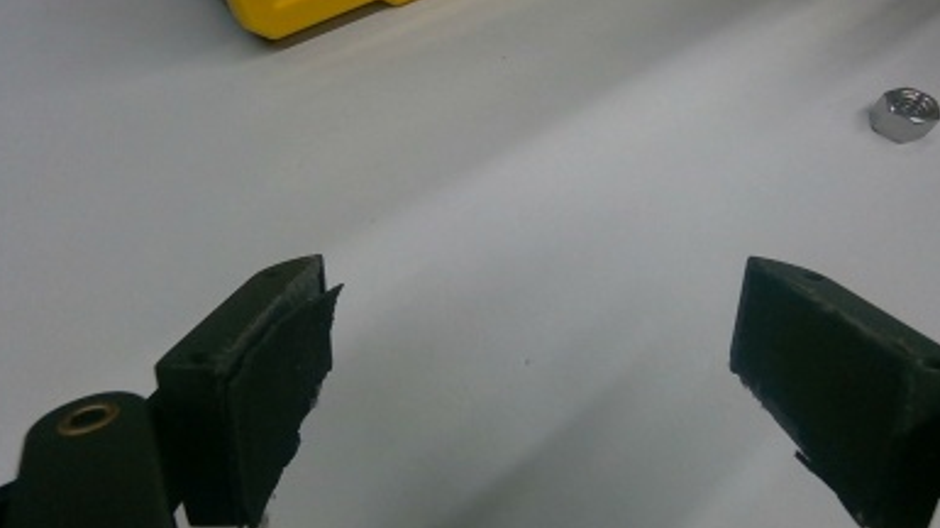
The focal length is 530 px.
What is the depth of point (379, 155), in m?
0.23
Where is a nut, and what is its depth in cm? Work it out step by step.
Position in the image: (904, 111)
Endpoints: (883, 135), (924, 93)
Size in the image = sqrt((924 - 883)^2 + (135 - 93)^2) = 59 px
Physical size: about 2.4 cm
Distance = focal length * physical size / size in the image = 530 * 2.4 / 59 = 21.6 cm
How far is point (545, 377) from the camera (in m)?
0.17
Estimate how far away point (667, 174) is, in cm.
22.1
